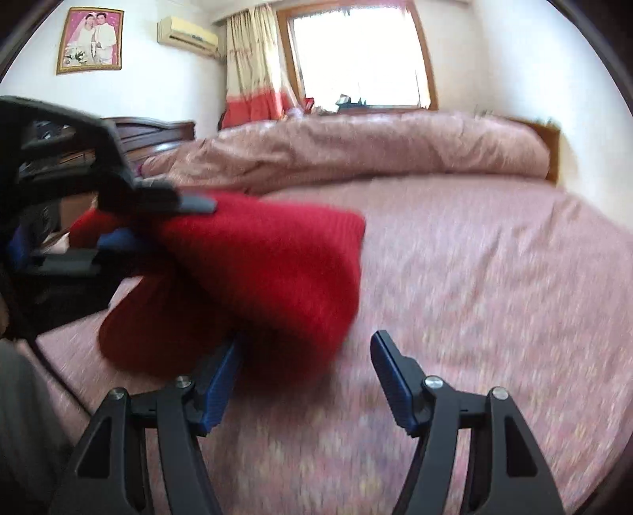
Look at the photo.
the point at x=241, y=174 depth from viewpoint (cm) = 55
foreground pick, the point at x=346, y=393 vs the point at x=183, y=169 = point at x=346, y=393
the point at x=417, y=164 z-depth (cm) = 51
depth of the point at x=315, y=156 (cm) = 52
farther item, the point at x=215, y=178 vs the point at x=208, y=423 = point at x=215, y=178
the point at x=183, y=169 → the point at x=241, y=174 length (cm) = 21
